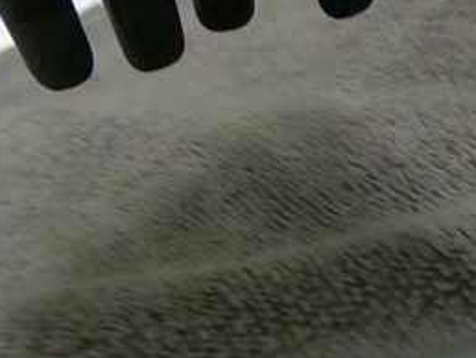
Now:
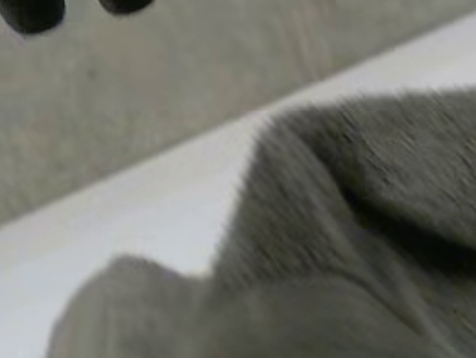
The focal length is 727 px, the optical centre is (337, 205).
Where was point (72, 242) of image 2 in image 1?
out of view
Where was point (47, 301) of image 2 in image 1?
out of view
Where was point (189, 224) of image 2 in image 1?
out of view
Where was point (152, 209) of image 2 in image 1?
out of view
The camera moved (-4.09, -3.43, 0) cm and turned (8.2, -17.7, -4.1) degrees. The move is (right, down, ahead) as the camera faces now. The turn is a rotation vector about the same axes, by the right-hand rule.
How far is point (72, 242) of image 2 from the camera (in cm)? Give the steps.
Same point in image 1: out of view, so can't triangulate
Depth: about 57.7 cm
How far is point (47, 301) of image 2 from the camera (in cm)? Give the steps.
Same point in image 1: out of view, so can't triangulate
Depth: about 47.6 cm
